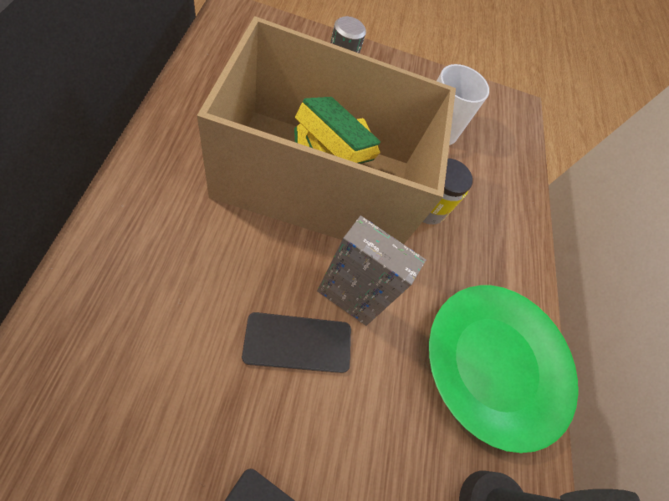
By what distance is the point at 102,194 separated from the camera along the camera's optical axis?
1.803 feet

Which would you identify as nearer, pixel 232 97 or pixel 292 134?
pixel 232 97

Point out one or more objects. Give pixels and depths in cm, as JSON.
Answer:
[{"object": "box", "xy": [369, 271], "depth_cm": 42.8}, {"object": "plate", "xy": [503, 368], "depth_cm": 55.9}, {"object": "phone", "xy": [297, 343], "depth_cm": 50.8}, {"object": "sponge", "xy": [337, 129], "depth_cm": 50.1}]

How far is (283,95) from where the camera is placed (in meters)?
0.625

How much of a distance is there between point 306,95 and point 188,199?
0.813 ft

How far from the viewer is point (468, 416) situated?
506 millimetres

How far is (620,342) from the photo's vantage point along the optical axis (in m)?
0.750

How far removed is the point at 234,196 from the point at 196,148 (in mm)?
126

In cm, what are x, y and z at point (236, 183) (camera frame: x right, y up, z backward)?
(-13.6, 9.3, -53.2)

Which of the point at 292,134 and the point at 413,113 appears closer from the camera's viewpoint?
the point at 413,113

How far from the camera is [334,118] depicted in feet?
1.697

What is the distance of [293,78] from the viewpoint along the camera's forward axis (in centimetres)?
59.1

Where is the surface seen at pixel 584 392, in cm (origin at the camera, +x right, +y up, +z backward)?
(52.1, -29.6, -80.0)

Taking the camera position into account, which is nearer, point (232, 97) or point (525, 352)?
point (232, 97)

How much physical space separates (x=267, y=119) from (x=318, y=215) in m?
0.232

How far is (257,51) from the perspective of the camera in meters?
0.565

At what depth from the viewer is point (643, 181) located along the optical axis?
799 millimetres

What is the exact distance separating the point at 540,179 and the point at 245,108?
57.3cm
